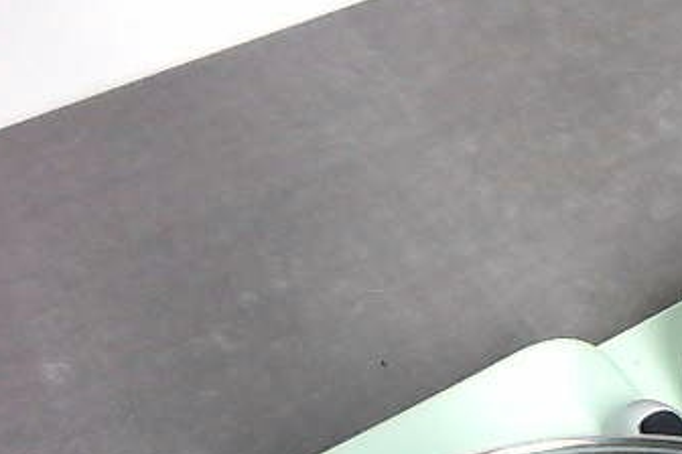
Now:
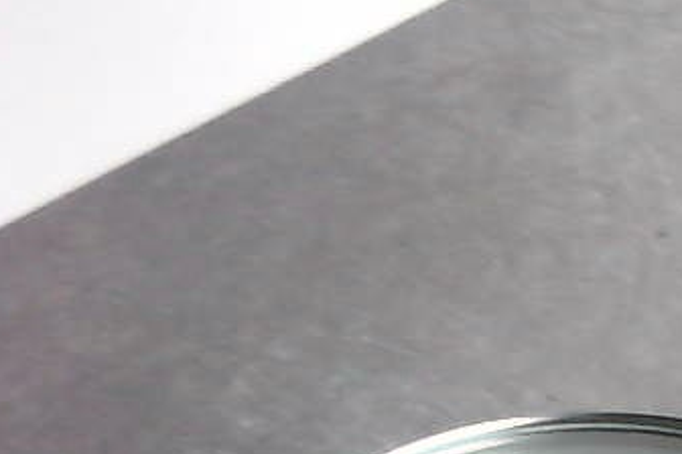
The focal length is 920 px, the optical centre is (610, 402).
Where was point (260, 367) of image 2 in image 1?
[674, 93]
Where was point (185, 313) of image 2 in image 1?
[628, 44]
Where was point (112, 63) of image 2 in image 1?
out of view
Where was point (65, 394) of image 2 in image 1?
[556, 77]
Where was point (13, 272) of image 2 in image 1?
out of view
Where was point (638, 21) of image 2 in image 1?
out of view
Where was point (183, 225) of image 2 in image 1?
out of view
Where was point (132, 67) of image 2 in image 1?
out of view
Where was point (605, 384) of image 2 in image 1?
out of view
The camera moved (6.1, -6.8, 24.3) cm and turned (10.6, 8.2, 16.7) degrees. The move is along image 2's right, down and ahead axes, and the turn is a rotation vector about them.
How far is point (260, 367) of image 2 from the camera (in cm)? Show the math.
Same point in image 1: (674, 93)
Lens distortion: small
Without the rotation = (674, 93) rotated by (-10.6, -8.2, -16.7) degrees = (480, 284)
Disparity in x = 480 − 260 = 220 px
Pixels from centre = 480 − 610 = -130 px
Depth = (focal length × move right − pixels from centre × move ahead) ÷ disparity = (920 × 6.1 − (-130) × 24.3) ÷ 220 = (5612 − (-3159)) ÷ 220 = 8771 ÷ 220 = 39.9 cm
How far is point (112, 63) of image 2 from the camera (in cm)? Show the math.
Same point in image 1: out of view, so can't triangulate
Depth ≈ 50.4 cm
